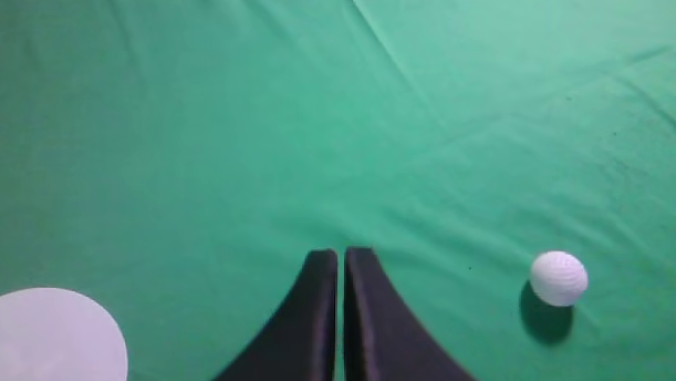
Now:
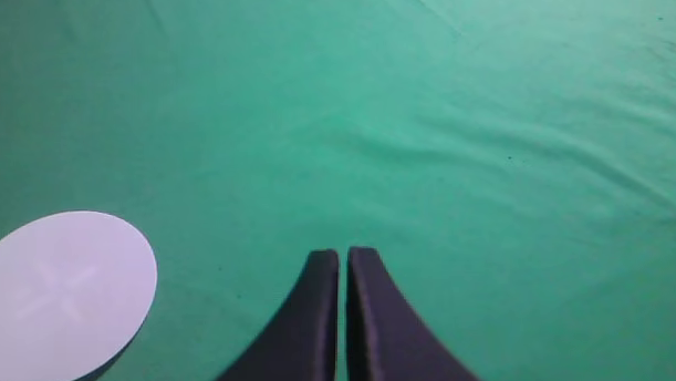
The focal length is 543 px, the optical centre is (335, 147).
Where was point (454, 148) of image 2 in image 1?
[422, 251]
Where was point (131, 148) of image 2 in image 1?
[101, 211]
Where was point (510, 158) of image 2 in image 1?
[471, 269]
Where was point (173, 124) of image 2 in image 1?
[147, 186]
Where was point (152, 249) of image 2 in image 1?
[123, 334]
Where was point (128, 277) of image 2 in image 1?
[100, 365]
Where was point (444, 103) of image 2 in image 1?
[416, 199]
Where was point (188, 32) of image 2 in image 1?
[165, 73]
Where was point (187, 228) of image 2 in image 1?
[160, 312]
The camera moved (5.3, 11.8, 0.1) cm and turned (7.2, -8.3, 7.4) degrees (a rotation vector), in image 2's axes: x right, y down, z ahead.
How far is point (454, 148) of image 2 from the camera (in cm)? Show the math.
In image 1: (422, 251)
Lens distortion: small
With the camera's turn undone = (422, 251) rotated by (-7.2, 8.3, -7.4) degrees = (528, 311)
Shift in y = 311 - 148 = 163 px
Pixels from centre = 311 - 147 = 164 px
Depth = (focal length × move down - pixels from centre × move ahead) / shift = (543 × 11.8 - 164 × 0.1) / 163 = (6407.4 - 16.4) / 163 = 6391 / 163 = 39.2 cm
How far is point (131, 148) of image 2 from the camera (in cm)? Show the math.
In image 1: (101, 211)
Lens distortion: small
With the camera's turn undone = (101, 211) rotated by (-7.2, 8.3, -7.4) degrees = (199, 301)
Shift in y = 301 - 148 = 153 px
Pixels from centre = 301 - 147 = 154 px
Depth = (focal length × move down - pixels from centre × move ahead) / shift = (543 × 11.8 - 154 × 0.1) / 153 = (6407.4 - 15.4) / 153 = 6392 / 153 = 41.8 cm
